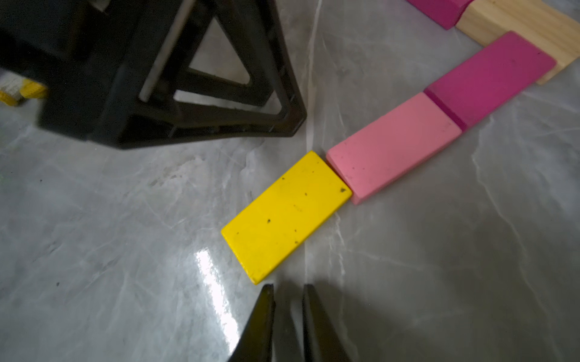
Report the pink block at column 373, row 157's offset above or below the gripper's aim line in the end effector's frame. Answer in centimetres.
Up by 5.2cm.
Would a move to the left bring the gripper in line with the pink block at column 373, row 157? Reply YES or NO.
NO.
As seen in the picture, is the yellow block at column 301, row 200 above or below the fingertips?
Above.
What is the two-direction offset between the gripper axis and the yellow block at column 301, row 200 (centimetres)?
Right by 0.5cm, up by 3.6cm.
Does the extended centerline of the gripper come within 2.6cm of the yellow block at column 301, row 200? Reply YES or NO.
NO.
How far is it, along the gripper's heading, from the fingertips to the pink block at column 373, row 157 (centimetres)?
3.3cm.
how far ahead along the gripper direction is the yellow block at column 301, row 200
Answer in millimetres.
22mm.
